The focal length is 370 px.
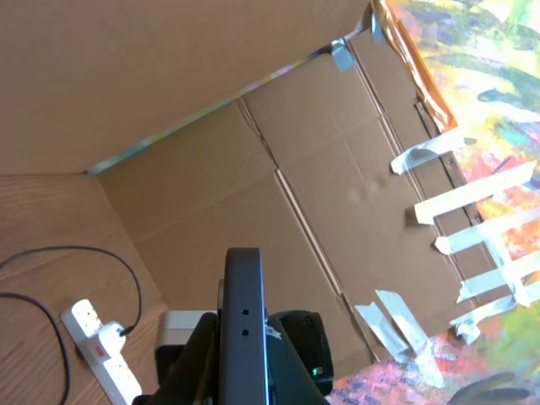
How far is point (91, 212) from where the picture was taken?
0.839 m

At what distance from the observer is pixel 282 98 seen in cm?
94.5

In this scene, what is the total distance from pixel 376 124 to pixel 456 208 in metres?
0.301

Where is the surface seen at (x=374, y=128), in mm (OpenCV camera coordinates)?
(264, -189, 954)

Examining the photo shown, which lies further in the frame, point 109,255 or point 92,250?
point 109,255

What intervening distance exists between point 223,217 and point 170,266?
19.8cm

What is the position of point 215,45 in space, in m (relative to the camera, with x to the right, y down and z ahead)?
(-0.084, -0.239, 0.552)

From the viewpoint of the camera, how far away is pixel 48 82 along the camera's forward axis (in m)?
0.404

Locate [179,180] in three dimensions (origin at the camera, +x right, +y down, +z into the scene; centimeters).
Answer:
(-24.2, -5.8, 96.0)

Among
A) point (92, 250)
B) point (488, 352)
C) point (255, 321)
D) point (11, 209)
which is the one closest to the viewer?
point (255, 321)

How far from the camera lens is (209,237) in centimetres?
97.3

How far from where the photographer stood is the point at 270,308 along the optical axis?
0.989 m

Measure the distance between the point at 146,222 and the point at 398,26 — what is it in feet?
2.693

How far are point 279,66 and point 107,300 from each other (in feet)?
2.146

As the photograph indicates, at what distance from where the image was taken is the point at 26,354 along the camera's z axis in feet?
1.566

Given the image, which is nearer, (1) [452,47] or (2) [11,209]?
(2) [11,209]

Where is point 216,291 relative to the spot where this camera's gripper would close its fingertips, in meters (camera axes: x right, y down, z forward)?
(-0.140, 0.209, 0.892)

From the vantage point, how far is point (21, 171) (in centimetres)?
63.7

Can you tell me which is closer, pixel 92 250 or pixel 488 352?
pixel 92 250

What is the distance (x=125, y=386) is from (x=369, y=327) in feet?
2.107

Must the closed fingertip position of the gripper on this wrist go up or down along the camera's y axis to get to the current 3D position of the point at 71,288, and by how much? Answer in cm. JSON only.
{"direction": "down", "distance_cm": 12.1}

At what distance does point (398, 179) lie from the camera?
96.4cm

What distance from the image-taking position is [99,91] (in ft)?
1.629

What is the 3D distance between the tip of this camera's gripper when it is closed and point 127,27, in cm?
39.1

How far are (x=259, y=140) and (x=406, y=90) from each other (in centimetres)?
39.4

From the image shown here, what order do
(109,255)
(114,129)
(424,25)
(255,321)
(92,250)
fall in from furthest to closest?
(424,25) > (109,255) > (92,250) > (114,129) > (255,321)

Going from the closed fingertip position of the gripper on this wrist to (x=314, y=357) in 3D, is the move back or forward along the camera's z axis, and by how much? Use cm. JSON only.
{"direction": "forward", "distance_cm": 20.6}
